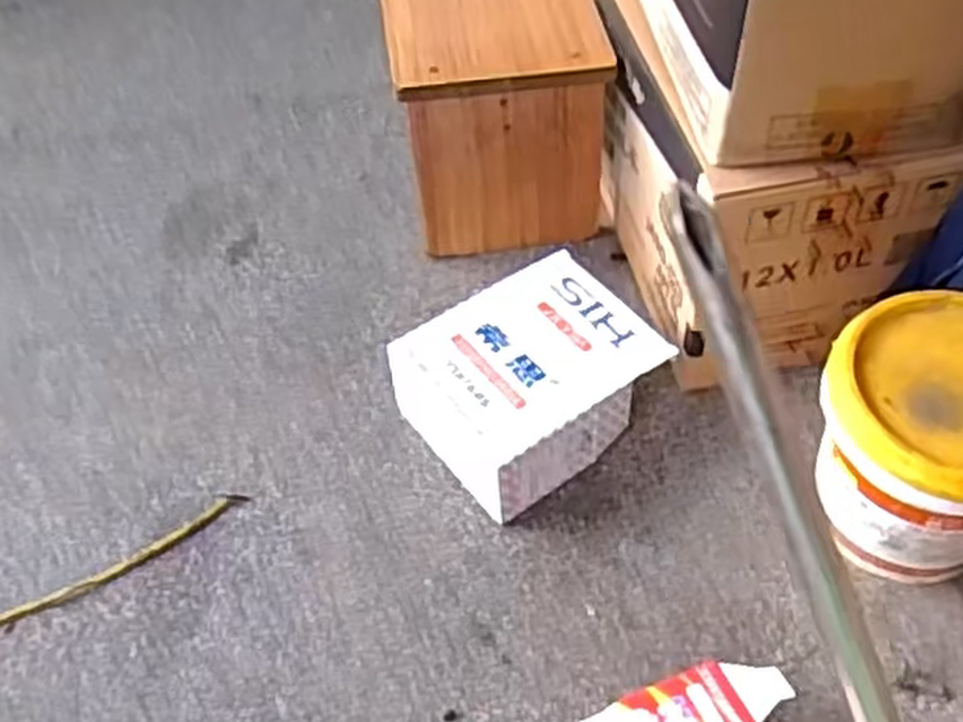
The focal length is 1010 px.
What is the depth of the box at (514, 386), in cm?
88.2
